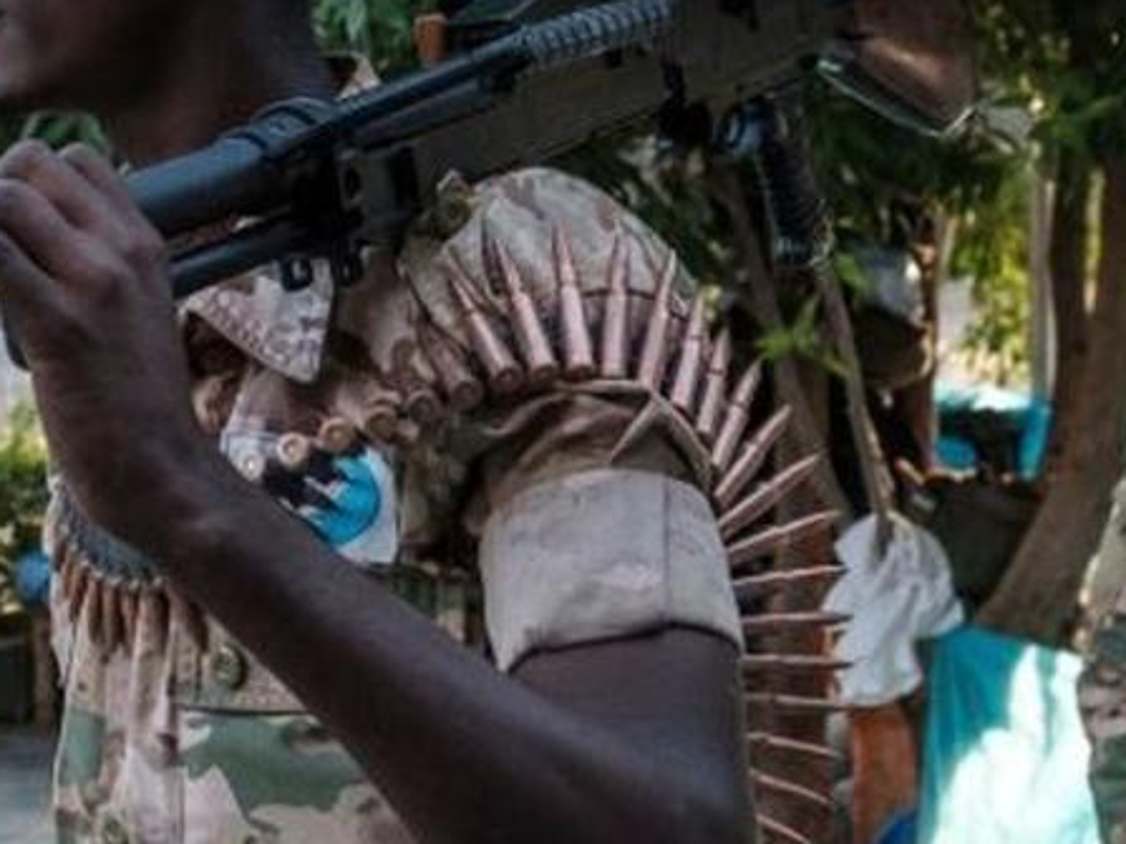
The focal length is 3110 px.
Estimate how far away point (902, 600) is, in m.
6.309
